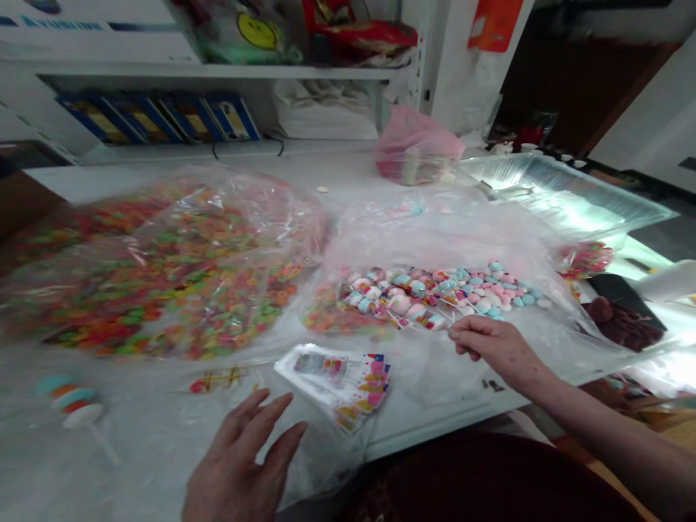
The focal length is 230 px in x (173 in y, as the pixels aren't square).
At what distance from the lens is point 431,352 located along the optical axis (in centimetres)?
35.5

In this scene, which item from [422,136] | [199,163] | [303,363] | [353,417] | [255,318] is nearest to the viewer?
[353,417]

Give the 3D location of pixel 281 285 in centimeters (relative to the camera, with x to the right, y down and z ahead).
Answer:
(-12.0, 6.3, 48.7)

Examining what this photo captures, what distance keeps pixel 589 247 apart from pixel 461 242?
25.7 centimetres

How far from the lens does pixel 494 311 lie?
391mm

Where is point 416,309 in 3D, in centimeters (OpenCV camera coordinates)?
(9.0, 8.4, 29.3)

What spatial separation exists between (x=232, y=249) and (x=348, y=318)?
31.7 cm

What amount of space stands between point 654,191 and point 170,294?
3.219 metres

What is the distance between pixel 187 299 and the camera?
50.0cm

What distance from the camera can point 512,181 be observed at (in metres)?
0.697

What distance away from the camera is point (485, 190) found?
1.712ft

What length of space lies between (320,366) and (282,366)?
0.191 ft

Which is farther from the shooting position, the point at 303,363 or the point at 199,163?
the point at 199,163

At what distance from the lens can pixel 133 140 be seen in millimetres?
1065

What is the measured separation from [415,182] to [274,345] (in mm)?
724

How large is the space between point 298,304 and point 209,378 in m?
0.175

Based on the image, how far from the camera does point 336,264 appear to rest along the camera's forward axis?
42.2 cm

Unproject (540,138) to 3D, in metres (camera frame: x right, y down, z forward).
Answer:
(1.003, -0.864, 1.027)

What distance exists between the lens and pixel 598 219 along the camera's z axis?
504mm

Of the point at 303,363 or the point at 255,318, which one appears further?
the point at 255,318

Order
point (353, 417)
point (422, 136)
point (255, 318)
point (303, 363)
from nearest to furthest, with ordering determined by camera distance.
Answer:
point (353, 417) < point (303, 363) < point (255, 318) < point (422, 136)

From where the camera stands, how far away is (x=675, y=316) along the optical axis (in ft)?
1.017

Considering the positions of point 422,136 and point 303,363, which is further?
point 422,136
